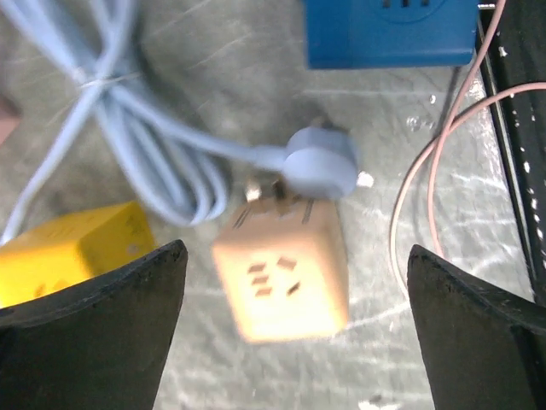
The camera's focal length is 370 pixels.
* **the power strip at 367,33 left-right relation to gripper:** Right.
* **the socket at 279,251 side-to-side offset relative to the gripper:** Left by 0.8 cm.
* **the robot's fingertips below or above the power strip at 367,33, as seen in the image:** Below.
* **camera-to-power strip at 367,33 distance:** 12.9 cm.
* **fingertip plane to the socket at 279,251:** 0.6 cm.
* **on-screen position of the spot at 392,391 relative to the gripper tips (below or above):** Below.
